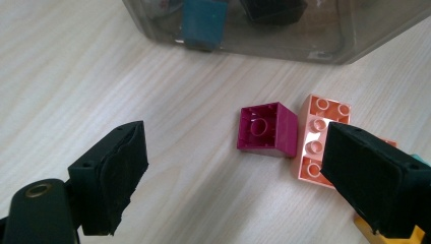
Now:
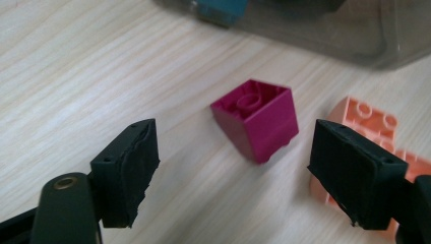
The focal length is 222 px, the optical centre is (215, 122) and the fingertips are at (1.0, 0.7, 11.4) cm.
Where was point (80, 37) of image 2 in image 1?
[99, 78]
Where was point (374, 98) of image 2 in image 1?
[337, 88]
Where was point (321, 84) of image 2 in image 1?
[293, 84]
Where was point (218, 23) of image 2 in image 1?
[202, 49]
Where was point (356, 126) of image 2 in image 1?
[317, 117]
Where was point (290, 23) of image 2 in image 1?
[261, 37]
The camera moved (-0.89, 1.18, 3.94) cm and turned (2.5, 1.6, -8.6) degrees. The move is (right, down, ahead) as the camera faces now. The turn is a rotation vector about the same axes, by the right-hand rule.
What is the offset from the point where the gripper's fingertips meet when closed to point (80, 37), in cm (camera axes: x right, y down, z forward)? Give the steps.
Match in image 1: (99, 78)
Lens distortion: small
Corrected for the turn = (99, 78) rotated by (-2.5, -1.6, 8.6) degrees = (99, 70)
Disparity in y = 70 - 37 = 33 px
Pixels from centre = 70 - 122 = -52 px
Depth = (focal length · move down - pixels from centre · move ahead) / disparity = (222 · 1.18 - (-52) · 3.94) / 33 = (261.96 - (-204.88)) / 33 = 466.84 / 33 = 14.1 cm
Right of the camera = (x - centre x) · depth / focal length = (80 - 215) · 14.1 / 222 = -8.6 cm
Down from the camera = (y - centre y) · depth / focal length = (37 - 122) · 14.1 / 222 = -5.4 cm
From the fingertips = (right, down, depth) - fingertips = (-8.6, -5.4, 14.1) - (1.0, 0.7, 11.4) = (-9.6, -6.1, 2.7) cm
Would the fingertips close on that exact spot? no
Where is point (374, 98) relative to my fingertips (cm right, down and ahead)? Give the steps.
Match in image 1: (337, 88)
Lens distortion: small
Corrected for the turn = (337, 88) rotated by (-2.5, -1.6, 8.6) degrees = (332, 116)
Disparity in x = 332 - 374 = -42 px
Pixels from centre = 332 - 215 = 117 px
Depth = (focal length · move right - pixels from centre · move ahead) / disparity = (222 · (-0.89) - 117 · 3.94) / (-42) = (-197.58 - 460.98) / (-42) = -658.56 / (-42) = 15.7 cm
Right of the camera ≈ 11.4 cm
Down from the camera ≈ -1.7 cm
From the fingertips = (right, down, depth) - fingertips = (11.4, -1.7, 15.7) - (1.0, 0.7, 11.4) = (10.4, -2.4, 4.3) cm
Would the fingertips close on that exact spot? no
